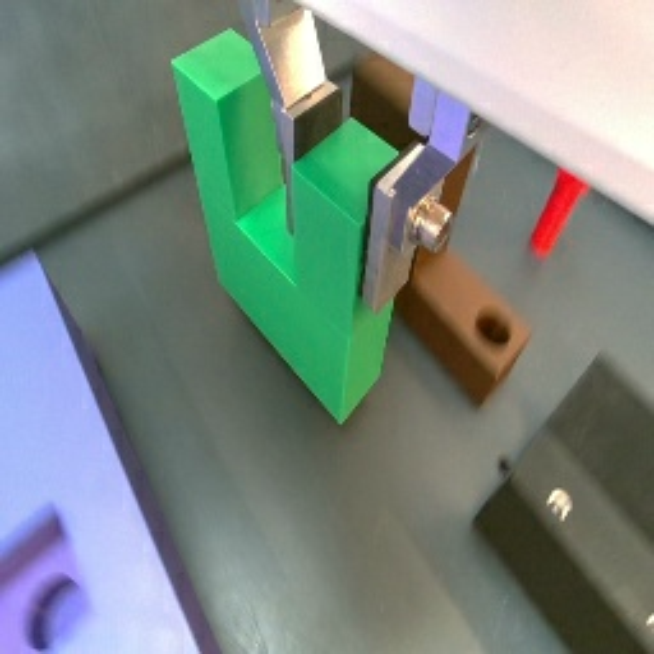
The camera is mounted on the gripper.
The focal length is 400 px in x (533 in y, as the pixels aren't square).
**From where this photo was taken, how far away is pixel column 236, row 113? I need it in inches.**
6.5 inches

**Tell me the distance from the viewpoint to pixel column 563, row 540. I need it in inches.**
5.8 inches

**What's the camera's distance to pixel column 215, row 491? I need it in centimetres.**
20.0 centimetres

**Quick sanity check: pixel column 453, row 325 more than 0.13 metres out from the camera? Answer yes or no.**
Yes

